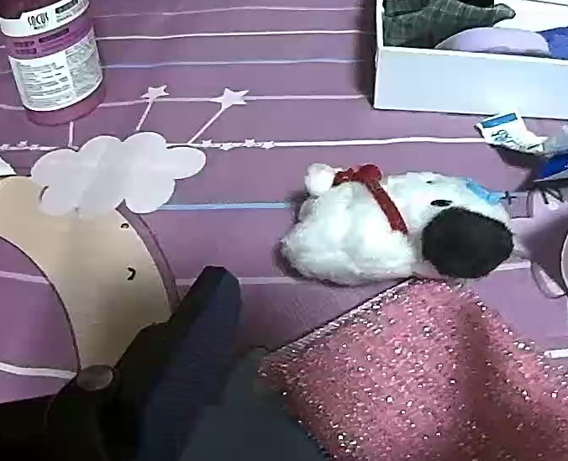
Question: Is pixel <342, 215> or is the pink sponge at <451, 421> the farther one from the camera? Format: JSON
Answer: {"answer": "pixel <342, 215>"}

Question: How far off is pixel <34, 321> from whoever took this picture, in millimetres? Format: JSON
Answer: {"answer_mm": 192}

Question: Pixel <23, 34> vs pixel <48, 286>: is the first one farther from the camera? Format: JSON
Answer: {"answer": true}

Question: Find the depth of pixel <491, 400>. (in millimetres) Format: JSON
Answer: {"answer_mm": 143}

